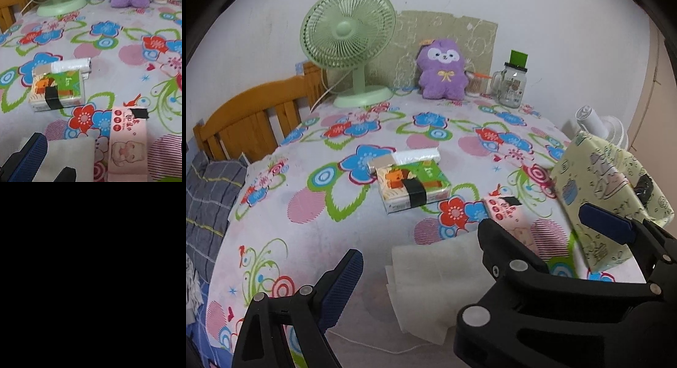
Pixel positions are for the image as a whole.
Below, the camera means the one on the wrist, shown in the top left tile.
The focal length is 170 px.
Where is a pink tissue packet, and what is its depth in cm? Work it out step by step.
Pixel: (128, 146)
Edges: (109, 144), (147, 145)
Apparent size = √((147 − 109)² + (145 − 144)²) = 38 px
Real size ≈ 4.1 cm
Depth = focal length × real size ÷ apparent size = 170 × 4.1 ÷ 38 = 18.3 cm
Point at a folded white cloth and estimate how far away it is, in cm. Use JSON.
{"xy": [71, 163], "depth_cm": 14.8}
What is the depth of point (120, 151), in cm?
16.7
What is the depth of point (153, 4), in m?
0.505
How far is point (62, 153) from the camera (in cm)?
15.7
